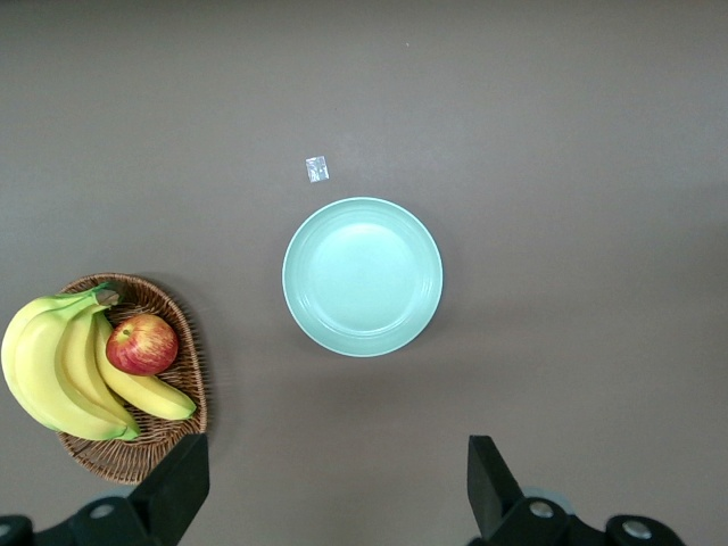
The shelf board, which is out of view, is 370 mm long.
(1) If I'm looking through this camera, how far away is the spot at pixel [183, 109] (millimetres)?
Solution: 552 millimetres.
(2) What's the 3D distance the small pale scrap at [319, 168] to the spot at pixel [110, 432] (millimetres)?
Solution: 403 millimetres.
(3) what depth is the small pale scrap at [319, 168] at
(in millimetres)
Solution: 555 millimetres.
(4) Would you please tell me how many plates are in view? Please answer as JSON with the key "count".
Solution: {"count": 1}
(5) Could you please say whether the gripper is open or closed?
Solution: It is open.
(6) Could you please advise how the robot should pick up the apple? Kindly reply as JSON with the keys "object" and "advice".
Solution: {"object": "apple", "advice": "Grasp it gently around its sides with light, even pressure to avoid bruising it, and lift it straight up."}
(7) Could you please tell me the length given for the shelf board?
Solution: 370 mm
